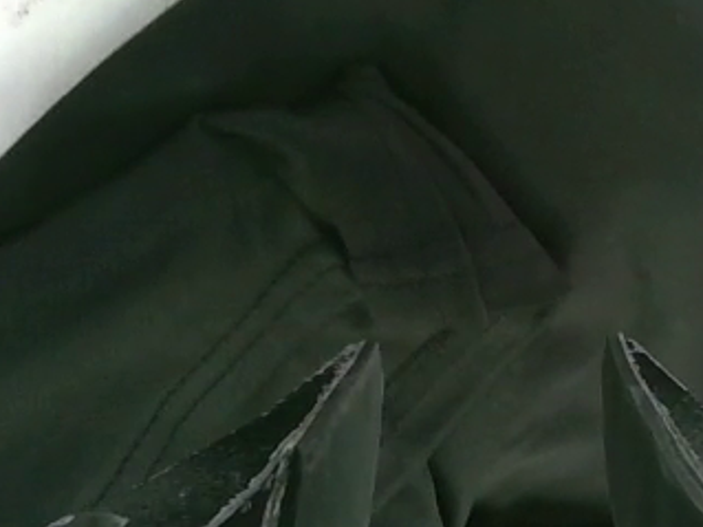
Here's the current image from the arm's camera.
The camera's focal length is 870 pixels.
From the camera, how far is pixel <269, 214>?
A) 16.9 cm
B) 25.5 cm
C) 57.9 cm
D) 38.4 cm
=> A
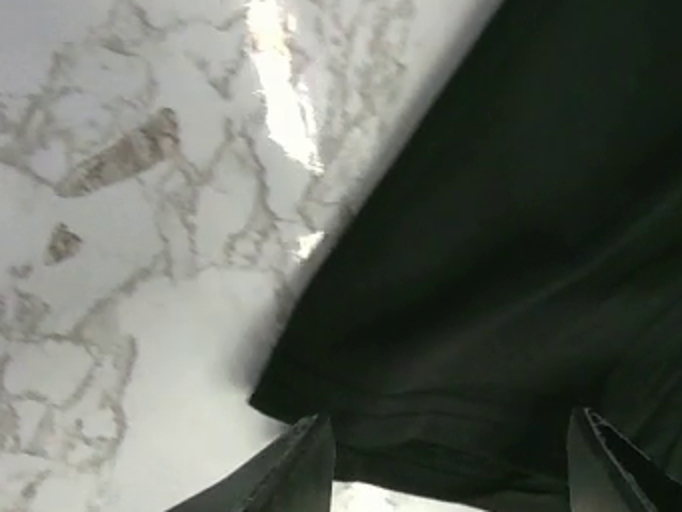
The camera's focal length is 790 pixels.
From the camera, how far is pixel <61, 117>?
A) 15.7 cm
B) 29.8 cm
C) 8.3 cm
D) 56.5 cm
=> A
